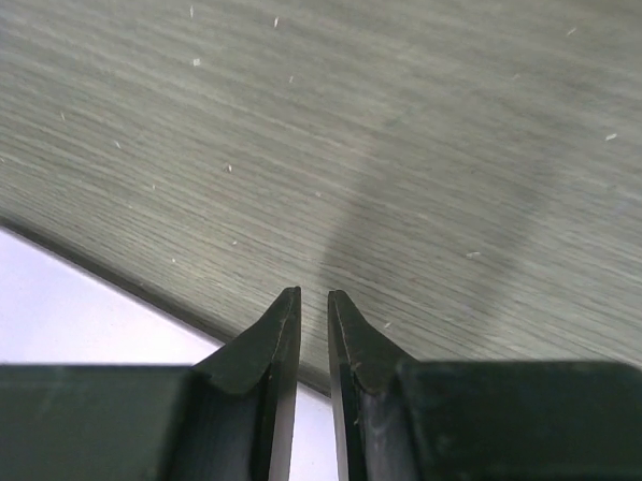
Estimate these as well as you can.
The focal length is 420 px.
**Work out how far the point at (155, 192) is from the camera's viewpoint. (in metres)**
0.207 metres.

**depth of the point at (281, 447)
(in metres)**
0.092 metres.

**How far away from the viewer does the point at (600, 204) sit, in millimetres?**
171 millimetres.

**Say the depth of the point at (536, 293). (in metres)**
0.176 metres.

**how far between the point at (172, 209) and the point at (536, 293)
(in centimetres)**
16.9 centimetres.

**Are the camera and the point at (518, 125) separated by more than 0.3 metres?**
No.

